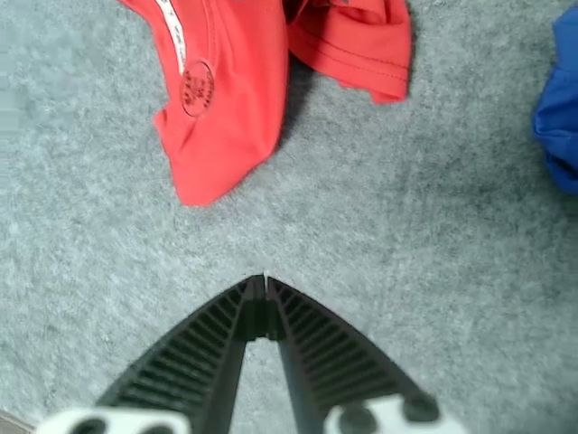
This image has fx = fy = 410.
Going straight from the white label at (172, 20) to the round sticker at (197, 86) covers 46 millimetres.
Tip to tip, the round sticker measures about 33 millimetres.
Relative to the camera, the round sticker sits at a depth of 247 millimetres.
